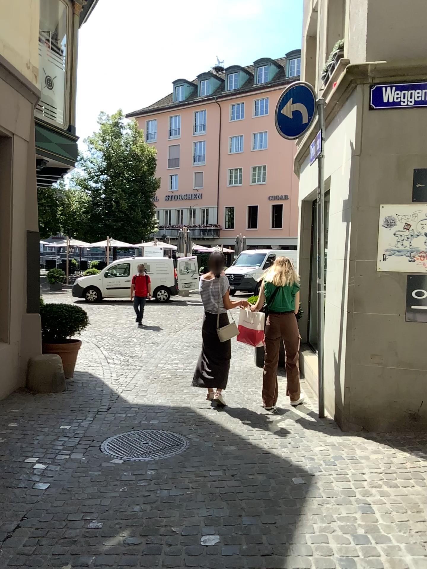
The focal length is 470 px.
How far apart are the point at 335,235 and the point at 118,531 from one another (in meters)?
2.97

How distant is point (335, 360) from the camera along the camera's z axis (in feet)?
14.3

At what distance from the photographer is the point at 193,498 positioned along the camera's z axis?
9.60 ft

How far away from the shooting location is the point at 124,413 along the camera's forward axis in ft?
15.5

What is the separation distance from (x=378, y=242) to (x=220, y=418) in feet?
7.29

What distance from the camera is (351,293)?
13.7 feet

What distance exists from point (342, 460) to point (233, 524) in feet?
3.91

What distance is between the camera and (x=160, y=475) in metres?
3.26

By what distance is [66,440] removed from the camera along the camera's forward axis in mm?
3912

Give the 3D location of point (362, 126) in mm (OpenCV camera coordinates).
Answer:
(1273, -1342, 4059)

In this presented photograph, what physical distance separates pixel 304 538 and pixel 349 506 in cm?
44

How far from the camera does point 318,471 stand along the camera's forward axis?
3258mm

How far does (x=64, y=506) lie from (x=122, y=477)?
0.48 meters

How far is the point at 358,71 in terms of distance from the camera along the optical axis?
13.5 ft

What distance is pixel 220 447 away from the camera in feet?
12.5

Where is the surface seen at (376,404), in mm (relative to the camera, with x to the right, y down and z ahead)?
(1422, 1072, 4160)

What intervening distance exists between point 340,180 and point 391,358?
1.64 meters

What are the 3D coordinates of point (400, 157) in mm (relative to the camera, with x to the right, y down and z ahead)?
(1574, -1059, 3998)
